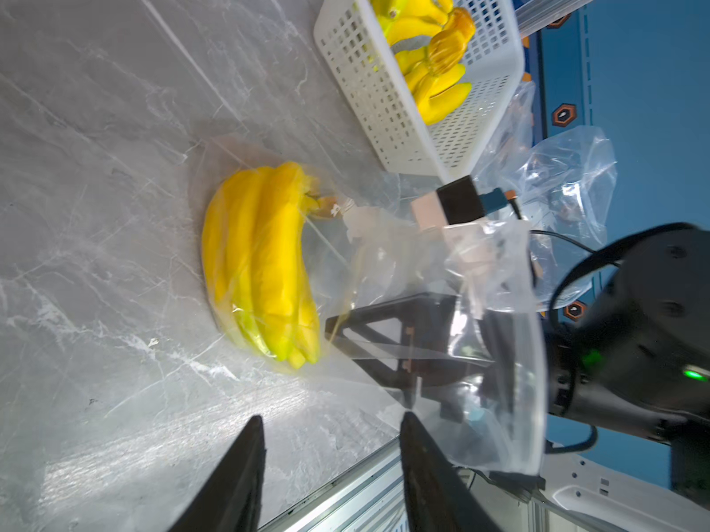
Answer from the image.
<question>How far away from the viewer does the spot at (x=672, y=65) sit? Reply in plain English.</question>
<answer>From where the picture was taken, the spot at (x=672, y=65) is about 558 mm away.</answer>
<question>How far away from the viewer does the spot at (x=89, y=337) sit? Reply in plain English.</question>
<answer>From where the picture was taken, the spot at (x=89, y=337) is about 211 mm away.</answer>
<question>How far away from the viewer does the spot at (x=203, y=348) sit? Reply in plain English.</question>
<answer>From where the picture was taken, the spot at (x=203, y=348) is about 265 mm away.</answer>
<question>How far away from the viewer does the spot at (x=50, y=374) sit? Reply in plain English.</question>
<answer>From where the picture was taken, the spot at (x=50, y=374) is about 197 mm away.</answer>
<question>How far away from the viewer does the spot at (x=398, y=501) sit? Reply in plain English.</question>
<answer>From where the picture was taken, the spot at (x=398, y=501) is about 445 mm away.</answer>
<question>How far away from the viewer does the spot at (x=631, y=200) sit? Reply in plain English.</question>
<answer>From where the picture was taken, the spot at (x=631, y=200) is about 610 mm away.</answer>
